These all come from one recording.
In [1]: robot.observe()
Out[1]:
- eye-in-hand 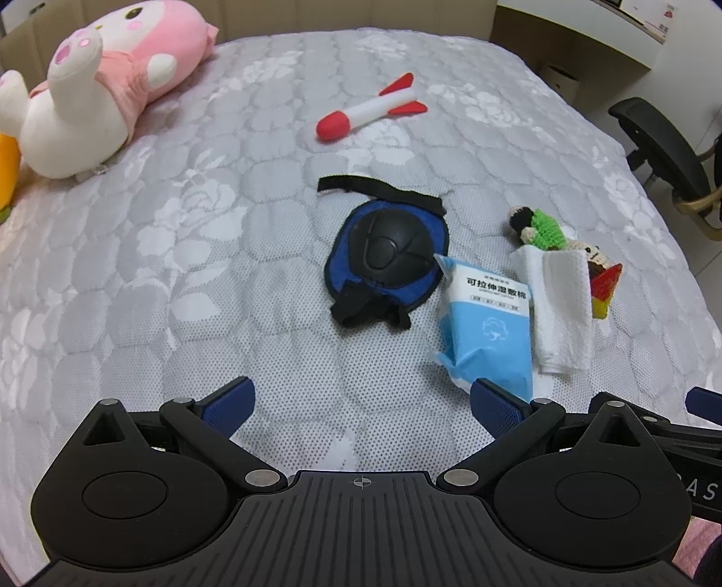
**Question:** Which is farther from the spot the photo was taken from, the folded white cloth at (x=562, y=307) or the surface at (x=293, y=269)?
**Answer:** the surface at (x=293, y=269)

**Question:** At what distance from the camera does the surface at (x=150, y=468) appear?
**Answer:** 5.6 cm

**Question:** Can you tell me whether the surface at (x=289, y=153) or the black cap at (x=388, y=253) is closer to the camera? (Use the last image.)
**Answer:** the black cap at (x=388, y=253)

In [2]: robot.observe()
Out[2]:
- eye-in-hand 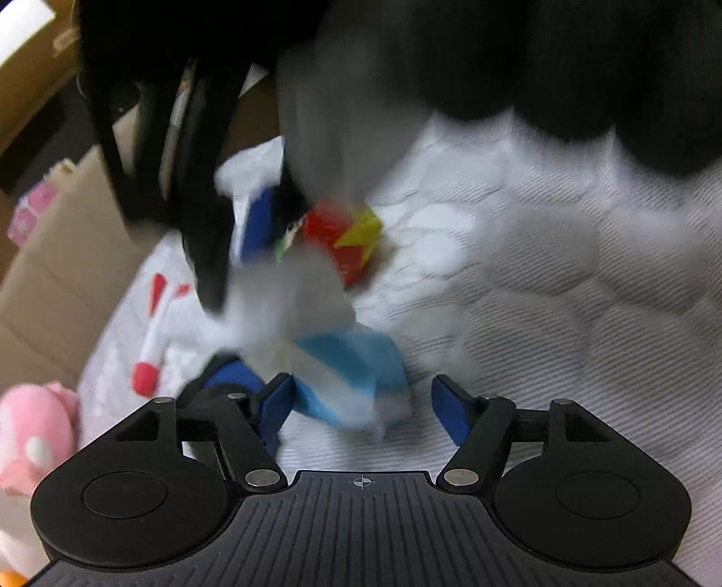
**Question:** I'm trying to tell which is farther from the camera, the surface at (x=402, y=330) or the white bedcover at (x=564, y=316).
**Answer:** the surface at (x=402, y=330)

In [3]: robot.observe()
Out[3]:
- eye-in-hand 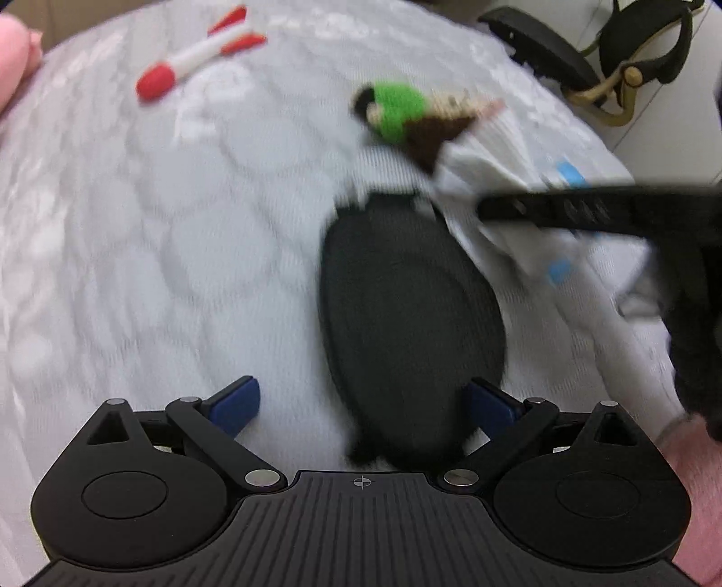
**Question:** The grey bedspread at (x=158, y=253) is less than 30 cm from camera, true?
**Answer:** yes

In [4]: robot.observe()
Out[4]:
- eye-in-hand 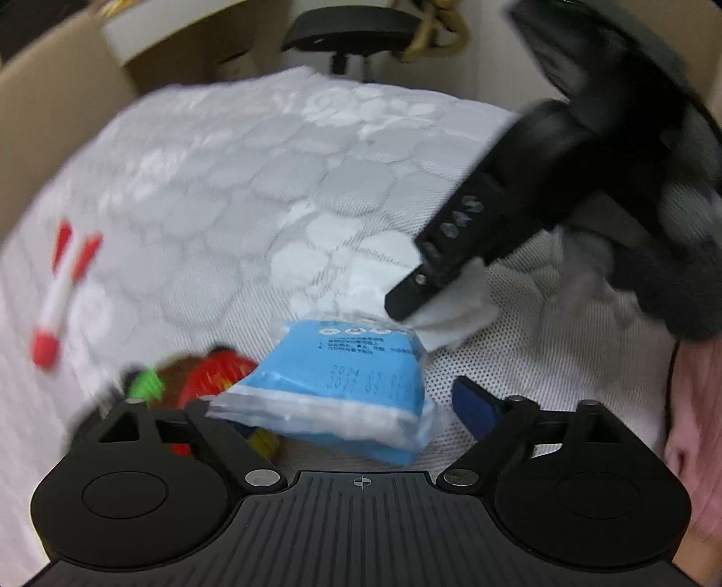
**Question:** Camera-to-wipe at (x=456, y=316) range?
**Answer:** 18.1 cm

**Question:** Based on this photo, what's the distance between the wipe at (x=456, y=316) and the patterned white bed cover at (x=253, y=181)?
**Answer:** 25.2 cm

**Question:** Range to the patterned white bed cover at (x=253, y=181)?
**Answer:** 32.2 cm

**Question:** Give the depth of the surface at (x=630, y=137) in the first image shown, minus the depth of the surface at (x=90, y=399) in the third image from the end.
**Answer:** 16.7 cm

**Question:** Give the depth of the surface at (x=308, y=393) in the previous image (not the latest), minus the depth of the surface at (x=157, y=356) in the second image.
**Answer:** -19.5 cm

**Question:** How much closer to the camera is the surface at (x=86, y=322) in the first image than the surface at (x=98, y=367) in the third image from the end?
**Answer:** 31.8 cm

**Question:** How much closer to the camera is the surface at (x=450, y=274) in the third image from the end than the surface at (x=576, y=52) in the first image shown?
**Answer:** 94.3 cm

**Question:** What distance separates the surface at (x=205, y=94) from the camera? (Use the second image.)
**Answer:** 6.5 cm

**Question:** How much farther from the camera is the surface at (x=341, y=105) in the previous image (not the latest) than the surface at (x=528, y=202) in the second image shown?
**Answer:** 6.4 cm

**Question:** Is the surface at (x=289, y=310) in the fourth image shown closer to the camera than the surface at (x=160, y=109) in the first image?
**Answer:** yes

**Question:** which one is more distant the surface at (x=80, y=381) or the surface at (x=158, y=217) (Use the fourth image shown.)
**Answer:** the surface at (x=158, y=217)

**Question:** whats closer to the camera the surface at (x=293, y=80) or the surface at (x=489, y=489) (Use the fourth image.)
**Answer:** the surface at (x=489, y=489)

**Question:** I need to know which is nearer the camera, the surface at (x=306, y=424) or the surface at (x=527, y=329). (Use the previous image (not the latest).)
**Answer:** the surface at (x=306, y=424)

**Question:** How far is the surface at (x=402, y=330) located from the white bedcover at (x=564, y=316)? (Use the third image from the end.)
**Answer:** 9.7 cm

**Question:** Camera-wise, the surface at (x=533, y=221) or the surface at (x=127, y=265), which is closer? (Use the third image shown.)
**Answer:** the surface at (x=533, y=221)

